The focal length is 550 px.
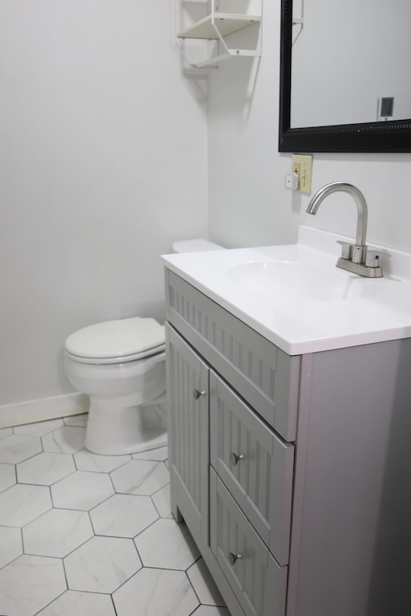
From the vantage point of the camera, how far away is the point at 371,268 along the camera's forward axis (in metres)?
1.32

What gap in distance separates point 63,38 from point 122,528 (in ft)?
5.96

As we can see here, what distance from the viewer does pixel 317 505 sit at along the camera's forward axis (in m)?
1.02

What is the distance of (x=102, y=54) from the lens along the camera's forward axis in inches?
86.5

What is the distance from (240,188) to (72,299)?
0.87m

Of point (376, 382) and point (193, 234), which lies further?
point (193, 234)

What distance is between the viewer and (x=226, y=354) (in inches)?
47.4

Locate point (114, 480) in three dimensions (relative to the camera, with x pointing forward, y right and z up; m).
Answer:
(2.02, -0.34, -0.64)

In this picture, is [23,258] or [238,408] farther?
[23,258]

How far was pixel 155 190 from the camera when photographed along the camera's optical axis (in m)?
2.42

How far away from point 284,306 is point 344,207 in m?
0.56

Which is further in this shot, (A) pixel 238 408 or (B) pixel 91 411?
(B) pixel 91 411

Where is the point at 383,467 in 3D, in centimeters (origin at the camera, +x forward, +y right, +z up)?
(106, 34, -31)

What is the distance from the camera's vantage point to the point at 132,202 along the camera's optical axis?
7.84 feet

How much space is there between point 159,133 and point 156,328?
33.1 inches

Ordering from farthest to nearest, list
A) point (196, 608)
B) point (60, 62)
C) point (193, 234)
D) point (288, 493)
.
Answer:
point (193, 234) > point (60, 62) > point (196, 608) > point (288, 493)

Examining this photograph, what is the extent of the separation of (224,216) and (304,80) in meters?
0.79

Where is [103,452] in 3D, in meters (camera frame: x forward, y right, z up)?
(2.17, -0.41, -0.58)

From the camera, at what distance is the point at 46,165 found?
2219mm

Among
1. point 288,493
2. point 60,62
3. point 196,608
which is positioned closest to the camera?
point 288,493

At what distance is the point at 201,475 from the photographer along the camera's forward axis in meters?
1.45

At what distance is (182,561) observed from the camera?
5.35 ft

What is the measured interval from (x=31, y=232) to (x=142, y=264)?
500 mm
